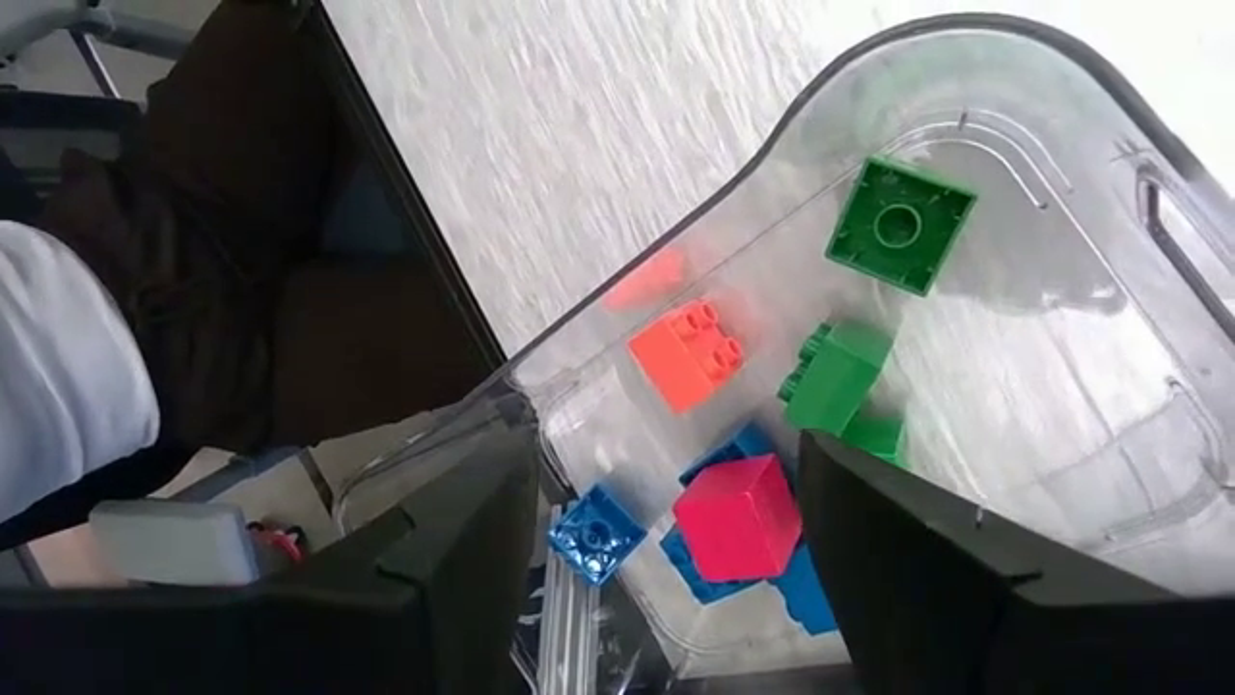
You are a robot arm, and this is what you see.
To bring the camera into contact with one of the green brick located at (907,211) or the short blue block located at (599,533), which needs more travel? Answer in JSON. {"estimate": "the short blue block"}
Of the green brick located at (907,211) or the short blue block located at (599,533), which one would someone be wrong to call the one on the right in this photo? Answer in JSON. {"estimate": "the short blue block"}
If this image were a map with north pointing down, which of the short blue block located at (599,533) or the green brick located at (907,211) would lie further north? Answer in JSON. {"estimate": "the short blue block"}
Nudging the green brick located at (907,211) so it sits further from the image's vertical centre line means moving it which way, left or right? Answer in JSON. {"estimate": "right"}
